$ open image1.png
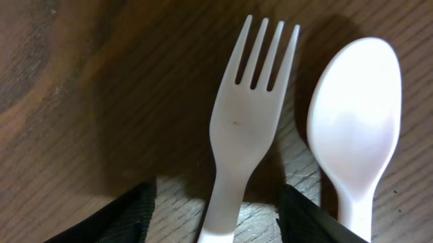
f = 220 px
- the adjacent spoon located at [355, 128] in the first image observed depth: 8 centimeters
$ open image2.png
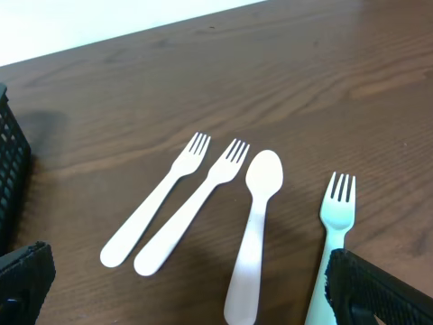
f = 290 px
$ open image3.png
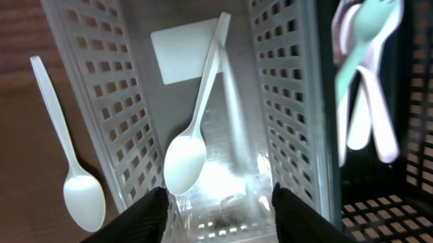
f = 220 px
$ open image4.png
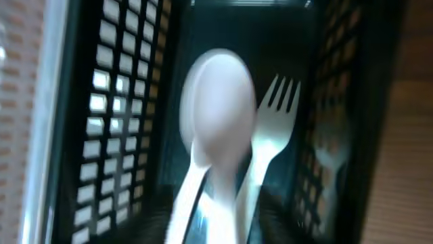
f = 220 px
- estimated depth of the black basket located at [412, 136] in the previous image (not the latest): 21 centimeters
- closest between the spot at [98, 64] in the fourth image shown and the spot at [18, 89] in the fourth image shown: the spot at [98, 64] in the fourth image shown
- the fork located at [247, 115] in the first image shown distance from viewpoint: 9 centimeters
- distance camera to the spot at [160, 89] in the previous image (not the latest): 20 centimeters
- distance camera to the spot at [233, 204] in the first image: 10 centimeters
